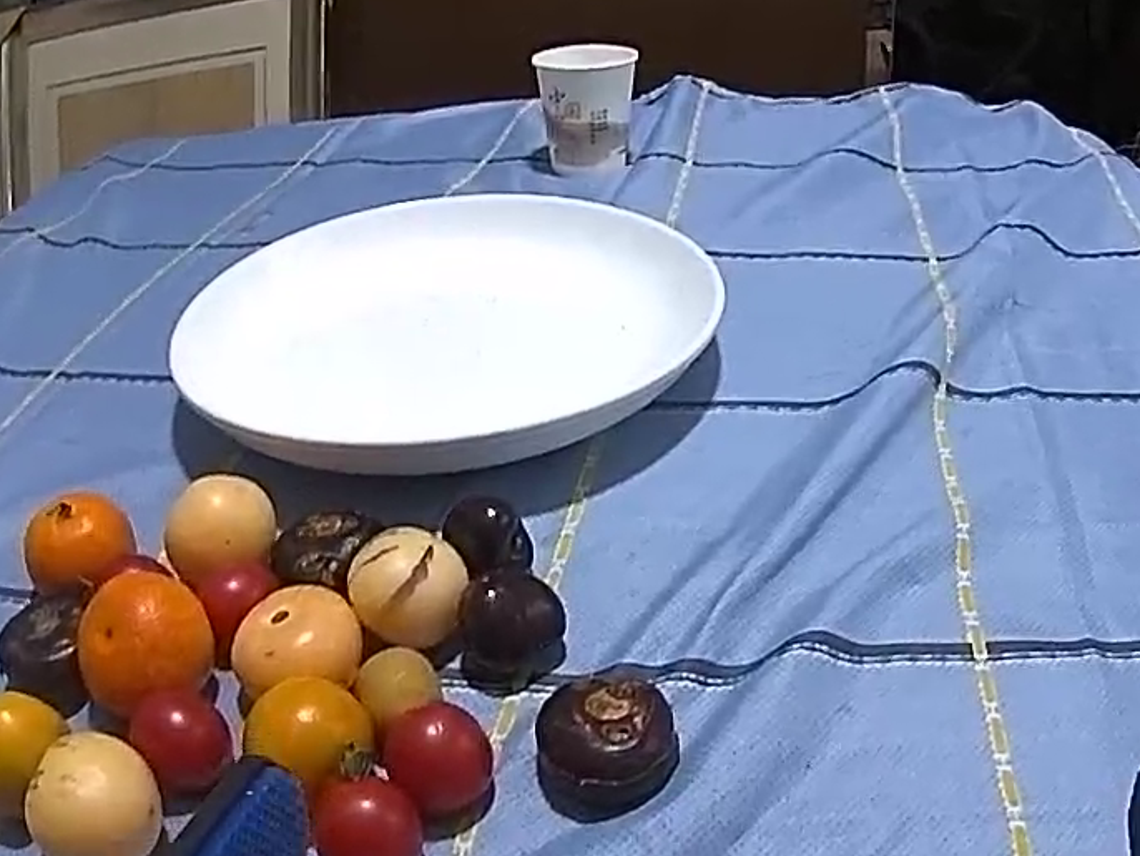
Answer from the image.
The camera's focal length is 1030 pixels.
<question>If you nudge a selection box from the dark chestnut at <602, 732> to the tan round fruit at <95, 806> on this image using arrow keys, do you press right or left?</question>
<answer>left</answer>
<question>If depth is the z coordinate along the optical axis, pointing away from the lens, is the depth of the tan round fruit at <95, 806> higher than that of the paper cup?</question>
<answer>no</answer>
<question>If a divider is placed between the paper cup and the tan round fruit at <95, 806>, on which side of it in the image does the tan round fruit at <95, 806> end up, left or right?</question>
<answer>left</answer>
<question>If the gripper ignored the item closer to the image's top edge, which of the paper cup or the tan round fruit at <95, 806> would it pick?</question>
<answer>the tan round fruit</answer>
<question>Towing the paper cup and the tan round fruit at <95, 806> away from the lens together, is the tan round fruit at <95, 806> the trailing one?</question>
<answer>yes</answer>
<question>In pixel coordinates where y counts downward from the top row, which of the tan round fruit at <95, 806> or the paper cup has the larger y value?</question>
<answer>the tan round fruit</answer>
